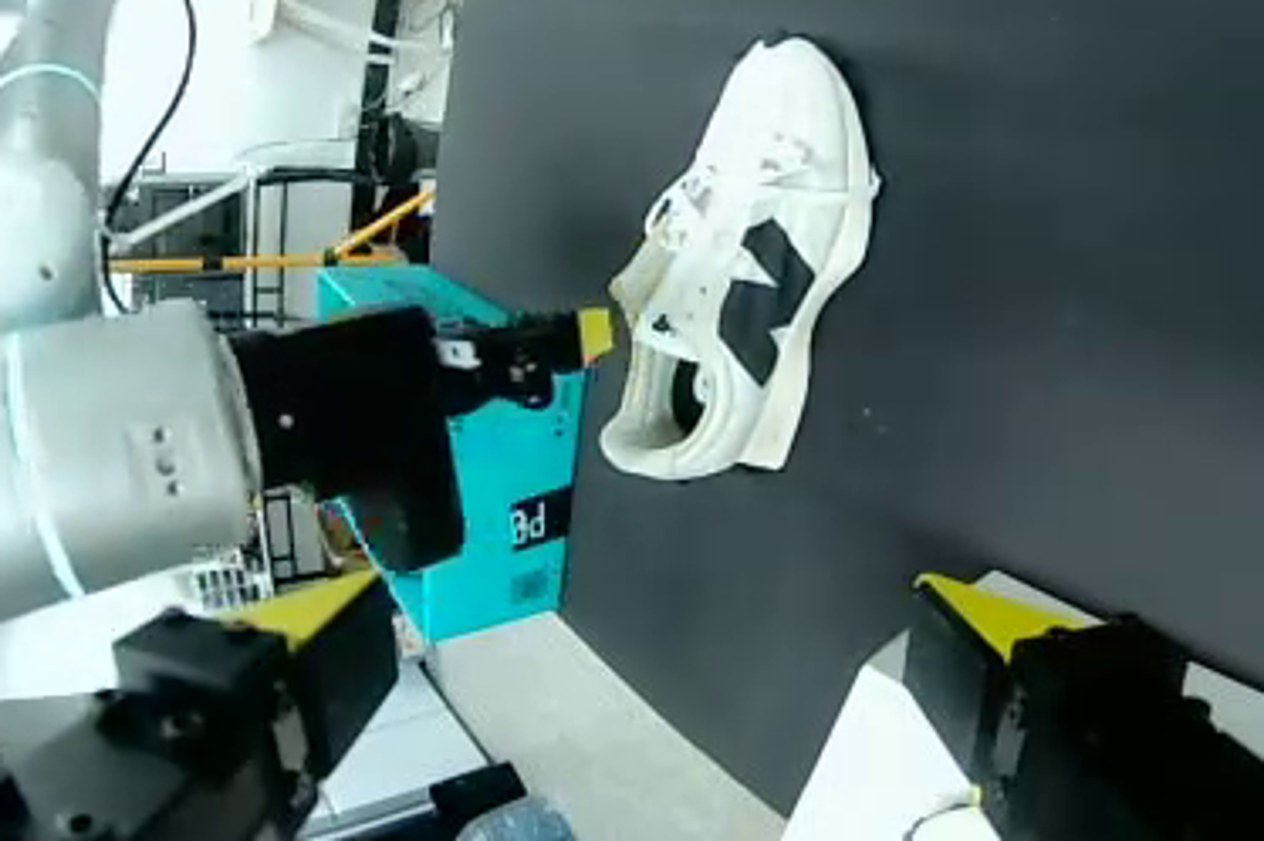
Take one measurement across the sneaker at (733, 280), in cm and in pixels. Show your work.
Actual span ≈ 27.8 cm
Edges: (658, 478), (821, 52)
Span in pixels = √((821 - 658)² + (478 - 52)²) = 456 px
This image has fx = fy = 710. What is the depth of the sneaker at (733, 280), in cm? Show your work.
Distance from the camera = focal length × actual span / span in pixels = 710 × 27.8 / 456 = 43.3 cm
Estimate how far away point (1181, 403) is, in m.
0.28
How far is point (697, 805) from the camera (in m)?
1.74
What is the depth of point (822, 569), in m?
0.46
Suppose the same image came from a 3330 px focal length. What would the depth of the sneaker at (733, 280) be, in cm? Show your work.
Distance from the camera = focal length × actual span / span in pixels = 3330 × 27.8 / 456 = 203.0 cm
